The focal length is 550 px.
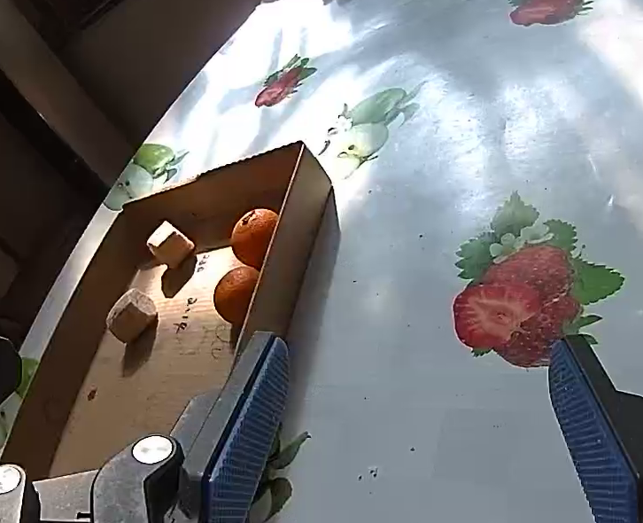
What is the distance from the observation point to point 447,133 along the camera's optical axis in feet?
1.04

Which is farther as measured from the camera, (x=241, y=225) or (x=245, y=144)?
(x=245, y=144)

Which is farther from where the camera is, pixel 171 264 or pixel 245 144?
pixel 245 144

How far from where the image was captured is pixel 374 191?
324 millimetres

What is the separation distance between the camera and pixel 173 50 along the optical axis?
175.5 centimetres

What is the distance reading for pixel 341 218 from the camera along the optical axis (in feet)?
1.07

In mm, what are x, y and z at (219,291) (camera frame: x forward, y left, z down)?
(302, 58, 17)

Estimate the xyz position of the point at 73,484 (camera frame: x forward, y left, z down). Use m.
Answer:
(0.080, 0.043, 0.038)

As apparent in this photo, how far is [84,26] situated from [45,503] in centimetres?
211.7

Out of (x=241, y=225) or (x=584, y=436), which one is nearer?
(x=584, y=436)

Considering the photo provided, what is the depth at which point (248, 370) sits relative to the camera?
10.7 centimetres

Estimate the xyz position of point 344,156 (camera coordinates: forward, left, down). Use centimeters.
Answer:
(36.6, -1.5, -7.1)

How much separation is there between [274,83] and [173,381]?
32.8 centimetres

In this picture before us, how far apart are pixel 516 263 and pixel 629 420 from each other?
0.16 m

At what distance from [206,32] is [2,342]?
1704 mm

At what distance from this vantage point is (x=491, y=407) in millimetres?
199

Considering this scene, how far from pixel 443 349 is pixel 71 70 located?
2.11 m

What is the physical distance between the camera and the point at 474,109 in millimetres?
317

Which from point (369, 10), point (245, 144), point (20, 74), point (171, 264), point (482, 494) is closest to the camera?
point (482, 494)

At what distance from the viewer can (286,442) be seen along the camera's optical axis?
0.25 meters

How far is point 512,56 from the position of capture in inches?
12.91

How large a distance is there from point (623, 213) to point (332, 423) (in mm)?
160

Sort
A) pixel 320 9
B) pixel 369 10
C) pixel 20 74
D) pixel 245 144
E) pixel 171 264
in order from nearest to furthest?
pixel 171 264, pixel 245 144, pixel 369 10, pixel 320 9, pixel 20 74
